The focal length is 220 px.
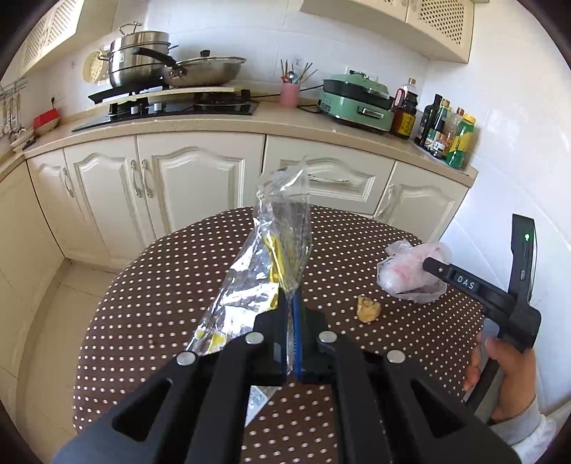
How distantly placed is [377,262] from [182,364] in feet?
0.962

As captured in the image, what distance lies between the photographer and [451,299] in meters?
0.260

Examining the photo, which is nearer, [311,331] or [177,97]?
[311,331]

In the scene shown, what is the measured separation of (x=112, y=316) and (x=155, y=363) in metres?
0.079

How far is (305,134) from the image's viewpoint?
55.2cm

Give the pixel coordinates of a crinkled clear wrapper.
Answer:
[275, 250]

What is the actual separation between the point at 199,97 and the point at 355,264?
84.7 centimetres

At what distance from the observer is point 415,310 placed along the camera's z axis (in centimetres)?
24.1

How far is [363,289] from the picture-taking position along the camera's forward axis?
0.259 meters

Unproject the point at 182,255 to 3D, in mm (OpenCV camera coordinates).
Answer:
(-134, 21, 257)

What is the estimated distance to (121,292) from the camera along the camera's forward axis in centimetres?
19.7

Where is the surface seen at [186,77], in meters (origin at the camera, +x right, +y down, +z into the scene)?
(-0.338, -0.535, 0.528)

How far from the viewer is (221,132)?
1.749ft

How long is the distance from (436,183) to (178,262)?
0.834m

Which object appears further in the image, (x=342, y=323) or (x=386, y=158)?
(x=386, y=158)

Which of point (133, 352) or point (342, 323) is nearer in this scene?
point (133, 352)

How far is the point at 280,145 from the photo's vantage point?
0.574 m

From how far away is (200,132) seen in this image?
0.526m
